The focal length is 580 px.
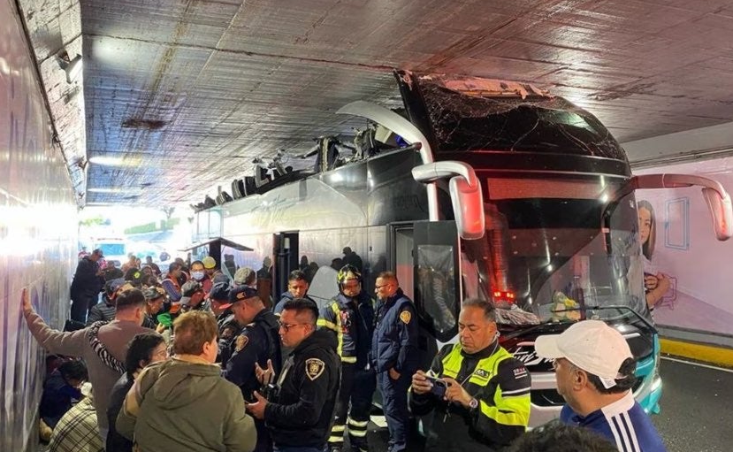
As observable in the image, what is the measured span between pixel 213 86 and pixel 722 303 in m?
9.44

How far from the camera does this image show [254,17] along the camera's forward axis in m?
5.04

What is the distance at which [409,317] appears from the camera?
539cm

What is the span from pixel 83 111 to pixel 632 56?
23.8 ft

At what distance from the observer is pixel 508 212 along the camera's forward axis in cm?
513

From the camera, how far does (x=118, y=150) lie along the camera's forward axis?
1250 cm

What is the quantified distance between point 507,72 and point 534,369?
376 cm

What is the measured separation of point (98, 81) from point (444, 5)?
4.42 meters

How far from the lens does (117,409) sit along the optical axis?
316 cm

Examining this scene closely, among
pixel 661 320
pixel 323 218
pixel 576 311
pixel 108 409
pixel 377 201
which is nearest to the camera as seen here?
pixel 108 409

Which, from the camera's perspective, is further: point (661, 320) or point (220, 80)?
point (661, 320)

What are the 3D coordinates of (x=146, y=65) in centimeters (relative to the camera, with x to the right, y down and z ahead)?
(-240, -176, 633)

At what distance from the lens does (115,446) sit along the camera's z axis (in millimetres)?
3082

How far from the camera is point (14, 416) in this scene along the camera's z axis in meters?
3.72

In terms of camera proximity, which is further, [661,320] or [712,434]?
[661,320]

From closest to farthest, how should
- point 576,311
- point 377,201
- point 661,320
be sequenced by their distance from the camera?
1. point 576,311
2. point 377,201
3. point 661,320

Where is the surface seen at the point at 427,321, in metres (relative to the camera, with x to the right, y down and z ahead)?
(0.58, 0.91, 5.57)

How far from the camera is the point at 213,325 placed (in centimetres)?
303

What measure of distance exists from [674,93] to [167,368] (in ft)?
26.2

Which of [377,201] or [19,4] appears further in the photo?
[377,201]

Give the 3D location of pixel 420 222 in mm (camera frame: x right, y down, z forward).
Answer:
(512, -33, 5550)

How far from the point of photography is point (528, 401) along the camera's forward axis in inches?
129

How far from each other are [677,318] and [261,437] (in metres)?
10.00
